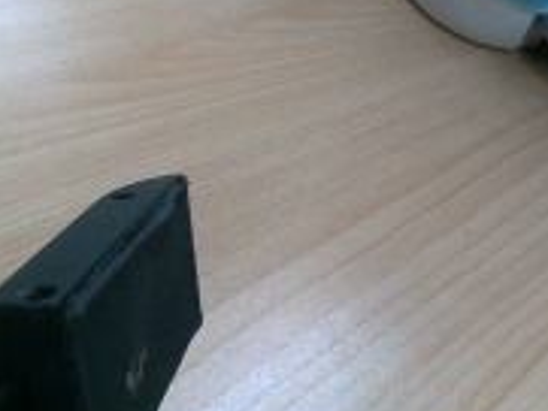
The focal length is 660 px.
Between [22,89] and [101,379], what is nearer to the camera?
[101,379]

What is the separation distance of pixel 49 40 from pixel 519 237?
0.616 ft

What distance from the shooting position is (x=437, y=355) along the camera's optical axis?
7.68 inches

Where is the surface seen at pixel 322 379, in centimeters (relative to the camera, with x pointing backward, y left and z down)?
(-18.7, -1.4, 5.0)

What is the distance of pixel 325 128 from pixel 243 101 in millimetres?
32

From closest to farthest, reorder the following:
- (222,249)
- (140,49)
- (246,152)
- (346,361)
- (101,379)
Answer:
(101,379) → (346,361) → (222,249) → (246,152) → (140,49)

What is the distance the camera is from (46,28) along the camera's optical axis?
267mm

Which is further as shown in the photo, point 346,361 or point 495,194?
point 495,194

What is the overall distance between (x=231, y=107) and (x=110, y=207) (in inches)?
6.22

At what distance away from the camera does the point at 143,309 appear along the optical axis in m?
0.092

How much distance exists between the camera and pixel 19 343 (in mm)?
76

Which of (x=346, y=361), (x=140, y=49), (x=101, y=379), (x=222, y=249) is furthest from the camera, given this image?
(x=140, y=49)

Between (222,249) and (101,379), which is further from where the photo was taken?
(222,249)

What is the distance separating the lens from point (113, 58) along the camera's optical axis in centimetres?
26.2

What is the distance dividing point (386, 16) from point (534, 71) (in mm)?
73

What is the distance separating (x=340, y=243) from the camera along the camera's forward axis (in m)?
0.219

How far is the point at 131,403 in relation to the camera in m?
0.088

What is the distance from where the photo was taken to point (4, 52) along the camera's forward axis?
257 mm

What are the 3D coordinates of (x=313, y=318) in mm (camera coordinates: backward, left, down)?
(-200, -12, 34)

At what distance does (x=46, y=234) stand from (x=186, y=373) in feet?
0.202

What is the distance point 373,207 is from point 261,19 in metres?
0.107

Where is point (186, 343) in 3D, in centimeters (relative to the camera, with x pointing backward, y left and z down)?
(-10.8, 1.3, 2.2)

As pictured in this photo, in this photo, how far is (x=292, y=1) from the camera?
30.0cm
